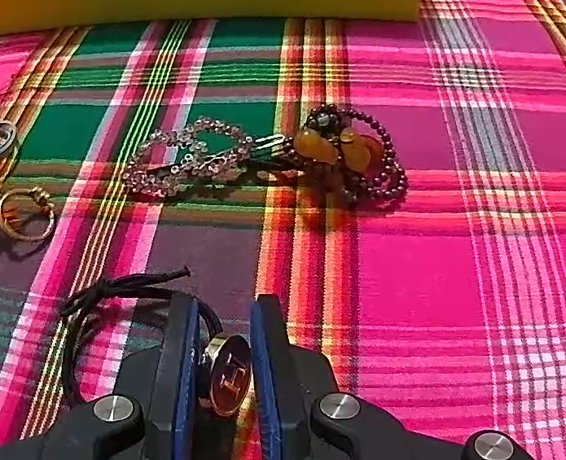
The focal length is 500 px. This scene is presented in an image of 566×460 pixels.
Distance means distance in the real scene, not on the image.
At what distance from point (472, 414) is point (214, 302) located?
0.084 metres

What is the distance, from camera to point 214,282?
157 mm

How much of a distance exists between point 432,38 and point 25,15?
0.237 meters

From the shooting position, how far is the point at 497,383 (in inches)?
5.13

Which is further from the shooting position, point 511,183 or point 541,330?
point 511,183

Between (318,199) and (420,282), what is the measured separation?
4.7cm

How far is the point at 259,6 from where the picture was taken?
0.800 feet

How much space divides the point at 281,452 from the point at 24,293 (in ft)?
0.406

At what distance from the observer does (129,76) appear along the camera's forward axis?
8.90 inches

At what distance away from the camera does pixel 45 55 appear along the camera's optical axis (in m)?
0.247

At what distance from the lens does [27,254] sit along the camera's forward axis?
16.6cm

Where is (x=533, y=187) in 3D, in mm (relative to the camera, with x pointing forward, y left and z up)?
(172, -95, 14)

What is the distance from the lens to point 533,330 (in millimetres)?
140

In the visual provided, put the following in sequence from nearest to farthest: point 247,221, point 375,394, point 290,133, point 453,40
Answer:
point 375,394 → point 247,221 → point 290,133 → point 453,40

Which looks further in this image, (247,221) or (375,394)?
(247,221)

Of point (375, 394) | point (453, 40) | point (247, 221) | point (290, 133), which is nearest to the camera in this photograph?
point (375, 394)

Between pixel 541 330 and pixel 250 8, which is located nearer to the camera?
pixel 541 330

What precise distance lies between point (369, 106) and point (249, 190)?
0.066 meters

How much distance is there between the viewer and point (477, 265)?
0.155m

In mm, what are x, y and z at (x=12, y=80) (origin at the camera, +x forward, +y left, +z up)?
(235, 146, 80)

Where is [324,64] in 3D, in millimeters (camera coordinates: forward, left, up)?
(221, -20, 75)

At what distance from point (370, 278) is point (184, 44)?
0.519 ft

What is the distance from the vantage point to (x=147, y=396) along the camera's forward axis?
79mm
